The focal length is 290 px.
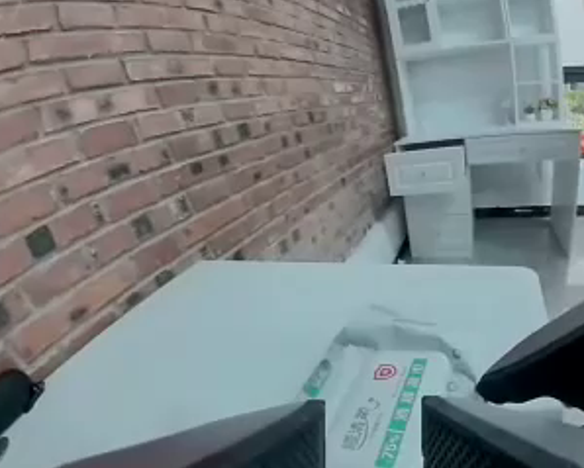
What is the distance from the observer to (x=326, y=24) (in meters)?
1.17

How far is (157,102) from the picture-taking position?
0.59 metres

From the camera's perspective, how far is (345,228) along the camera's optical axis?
128.2cm

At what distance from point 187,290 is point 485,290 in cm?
45.7

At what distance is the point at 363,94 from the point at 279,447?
1.69m

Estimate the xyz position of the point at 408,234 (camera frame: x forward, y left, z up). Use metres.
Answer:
(1.914, -0.789, 0.008)

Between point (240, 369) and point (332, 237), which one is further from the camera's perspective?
point (332, 237)

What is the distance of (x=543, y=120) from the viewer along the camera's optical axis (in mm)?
1306

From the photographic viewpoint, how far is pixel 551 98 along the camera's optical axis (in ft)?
4.18

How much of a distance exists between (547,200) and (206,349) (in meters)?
2.39

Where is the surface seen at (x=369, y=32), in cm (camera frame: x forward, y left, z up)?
(161.2, -41.2, 125.8)

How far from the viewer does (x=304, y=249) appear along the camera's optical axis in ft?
3.33

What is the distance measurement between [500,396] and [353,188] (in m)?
1.29

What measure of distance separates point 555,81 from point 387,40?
1.14 meters

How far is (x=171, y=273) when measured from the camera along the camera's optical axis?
0.61m

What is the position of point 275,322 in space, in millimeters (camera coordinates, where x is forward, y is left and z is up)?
(347, 22, -104)

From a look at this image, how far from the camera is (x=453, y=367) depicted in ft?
0.53

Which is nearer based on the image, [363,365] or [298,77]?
[363,365]

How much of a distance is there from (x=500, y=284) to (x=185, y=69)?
0.73 m

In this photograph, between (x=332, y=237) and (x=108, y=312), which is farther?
(x=332, y=237)

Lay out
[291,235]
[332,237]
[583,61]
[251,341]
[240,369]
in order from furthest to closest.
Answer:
[583,61] > [332,237] > [291,235] > [251,341] > [240,369]

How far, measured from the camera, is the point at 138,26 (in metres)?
0.53

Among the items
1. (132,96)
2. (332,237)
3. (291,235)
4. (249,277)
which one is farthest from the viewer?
(332,237)
